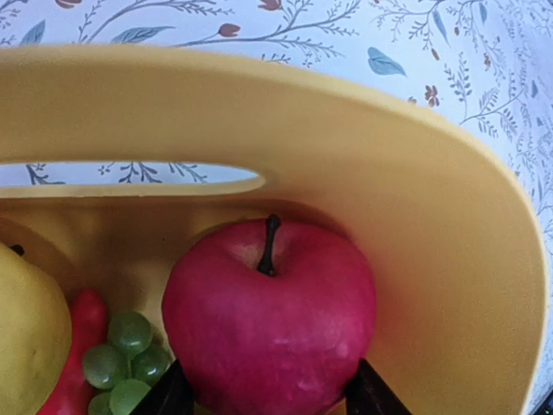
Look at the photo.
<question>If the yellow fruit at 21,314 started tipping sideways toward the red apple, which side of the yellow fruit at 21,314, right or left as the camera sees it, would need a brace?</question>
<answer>Right</answer>
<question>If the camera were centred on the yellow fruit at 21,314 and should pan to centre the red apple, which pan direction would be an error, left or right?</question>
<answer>Left</answer>
